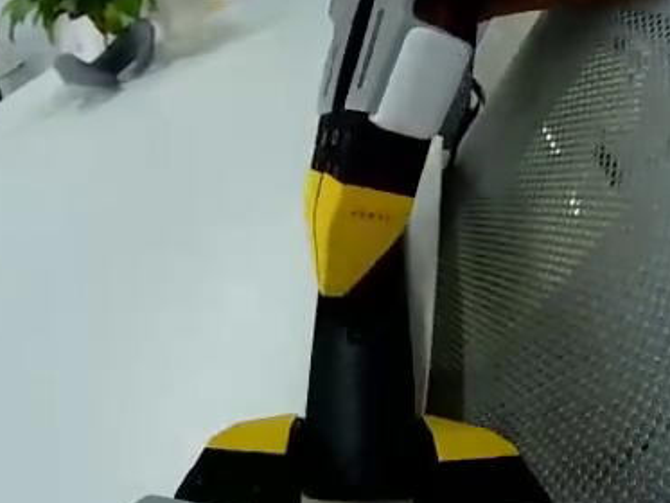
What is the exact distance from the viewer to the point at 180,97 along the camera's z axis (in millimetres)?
381

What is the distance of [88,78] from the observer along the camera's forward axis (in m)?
0.408

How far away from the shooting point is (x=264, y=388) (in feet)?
0.475

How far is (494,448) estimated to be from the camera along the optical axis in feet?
0.265

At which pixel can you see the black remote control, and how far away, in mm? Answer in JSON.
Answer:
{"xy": [358, 378], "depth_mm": 115}

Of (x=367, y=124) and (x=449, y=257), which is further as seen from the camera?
(x=449, y=257)

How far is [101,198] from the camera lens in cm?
25.3

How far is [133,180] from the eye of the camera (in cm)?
26.5

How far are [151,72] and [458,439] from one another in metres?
0.599

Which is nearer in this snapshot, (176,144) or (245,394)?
(245,394)

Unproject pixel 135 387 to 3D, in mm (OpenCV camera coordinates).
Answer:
(-90, 62, 147)

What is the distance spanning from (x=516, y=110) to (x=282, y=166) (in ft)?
0.514

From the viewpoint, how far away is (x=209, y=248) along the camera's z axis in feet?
0.675

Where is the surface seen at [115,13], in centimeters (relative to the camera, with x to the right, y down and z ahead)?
(-36.8, -37.4, 45.1)

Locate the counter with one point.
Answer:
(42,306)

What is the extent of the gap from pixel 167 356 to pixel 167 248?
7.3 centimetres

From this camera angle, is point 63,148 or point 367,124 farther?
point 63,148

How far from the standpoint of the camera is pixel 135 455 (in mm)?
124
